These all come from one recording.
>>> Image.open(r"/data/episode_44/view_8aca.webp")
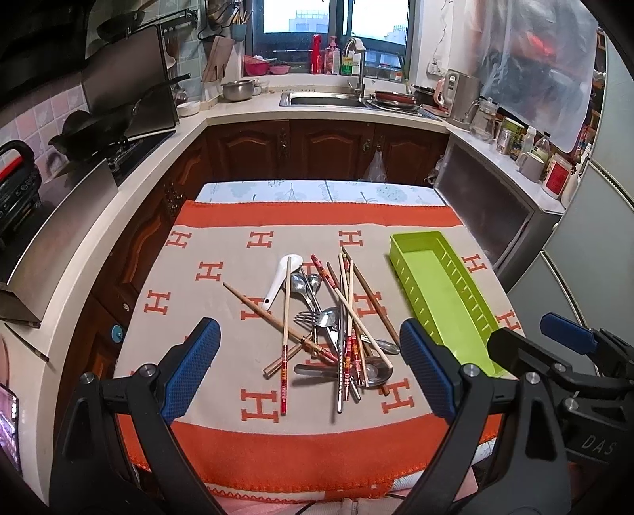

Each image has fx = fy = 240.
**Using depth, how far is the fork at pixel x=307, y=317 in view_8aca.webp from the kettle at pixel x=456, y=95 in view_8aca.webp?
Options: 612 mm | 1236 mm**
1236 mm

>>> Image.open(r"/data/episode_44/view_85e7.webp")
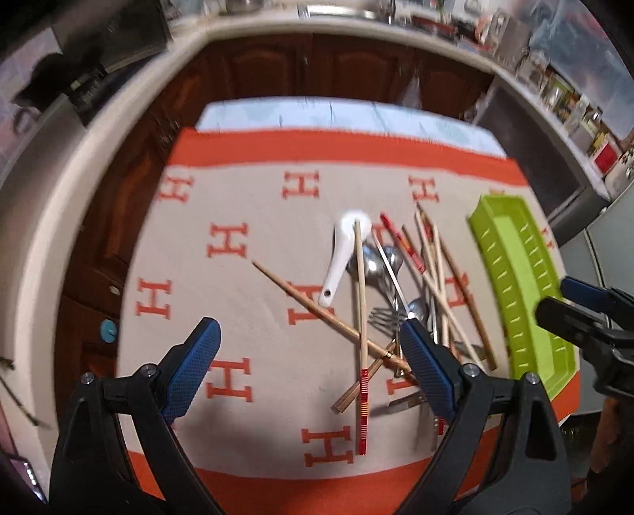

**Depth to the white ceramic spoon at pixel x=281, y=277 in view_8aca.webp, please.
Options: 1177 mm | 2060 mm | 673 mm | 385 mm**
385 mm

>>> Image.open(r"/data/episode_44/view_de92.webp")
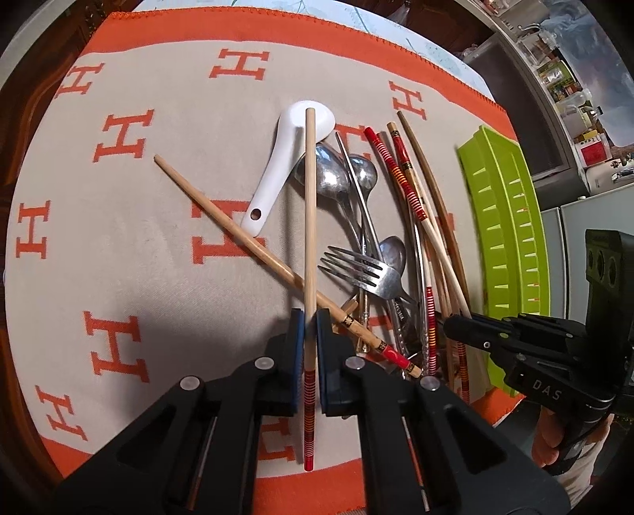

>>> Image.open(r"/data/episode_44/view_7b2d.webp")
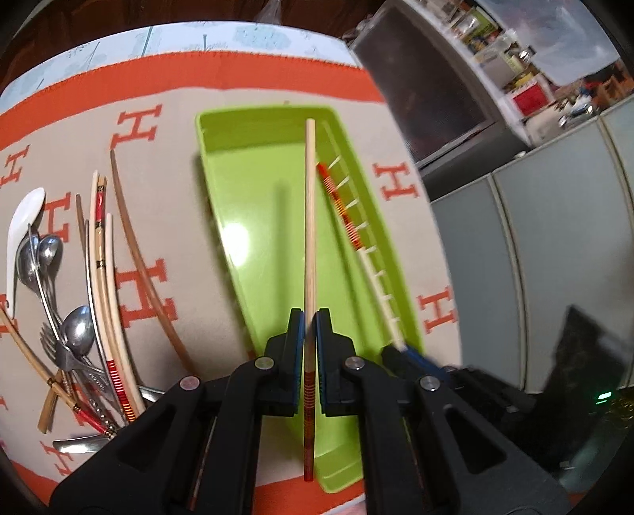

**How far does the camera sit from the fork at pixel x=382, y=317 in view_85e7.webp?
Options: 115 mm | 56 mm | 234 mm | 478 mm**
234 mm

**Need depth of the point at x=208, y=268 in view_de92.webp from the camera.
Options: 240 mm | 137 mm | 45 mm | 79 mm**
137 mm

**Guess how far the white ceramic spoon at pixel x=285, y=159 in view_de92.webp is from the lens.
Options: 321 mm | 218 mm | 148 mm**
148 mm

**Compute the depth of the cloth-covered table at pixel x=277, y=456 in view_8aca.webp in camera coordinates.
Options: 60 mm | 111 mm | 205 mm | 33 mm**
205 mm

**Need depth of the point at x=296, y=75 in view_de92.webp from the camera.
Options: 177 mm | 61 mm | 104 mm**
177 mm

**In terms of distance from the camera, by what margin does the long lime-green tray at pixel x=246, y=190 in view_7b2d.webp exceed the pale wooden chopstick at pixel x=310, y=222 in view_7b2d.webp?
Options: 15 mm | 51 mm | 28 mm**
51 mm

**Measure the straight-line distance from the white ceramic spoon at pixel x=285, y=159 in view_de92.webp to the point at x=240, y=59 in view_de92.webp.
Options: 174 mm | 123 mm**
123 mm

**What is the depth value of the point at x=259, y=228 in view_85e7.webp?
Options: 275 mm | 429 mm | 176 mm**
275 mm

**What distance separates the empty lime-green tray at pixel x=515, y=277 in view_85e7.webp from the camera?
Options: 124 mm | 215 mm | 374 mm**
215 mm

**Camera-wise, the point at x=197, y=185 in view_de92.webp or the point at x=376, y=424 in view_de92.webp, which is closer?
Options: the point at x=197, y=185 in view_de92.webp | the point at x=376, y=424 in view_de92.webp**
the point at x=376, y=424 in view_de92.webp

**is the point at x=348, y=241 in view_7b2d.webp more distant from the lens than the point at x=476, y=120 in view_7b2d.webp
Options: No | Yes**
No

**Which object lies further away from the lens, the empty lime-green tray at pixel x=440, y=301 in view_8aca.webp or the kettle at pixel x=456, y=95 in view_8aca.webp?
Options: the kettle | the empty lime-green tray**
the kettle

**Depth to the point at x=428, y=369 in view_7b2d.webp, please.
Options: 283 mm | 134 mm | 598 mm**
134 mm

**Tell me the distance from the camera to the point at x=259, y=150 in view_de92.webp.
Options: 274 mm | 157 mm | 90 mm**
157 mm

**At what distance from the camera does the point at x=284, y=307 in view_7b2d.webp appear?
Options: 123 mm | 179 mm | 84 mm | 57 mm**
179 mm

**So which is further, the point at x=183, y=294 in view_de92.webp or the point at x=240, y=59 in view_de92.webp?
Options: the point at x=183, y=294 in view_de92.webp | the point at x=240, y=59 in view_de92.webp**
the point at x=240, y=59 in view_de92.webp

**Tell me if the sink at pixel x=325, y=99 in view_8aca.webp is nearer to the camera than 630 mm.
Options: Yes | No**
No

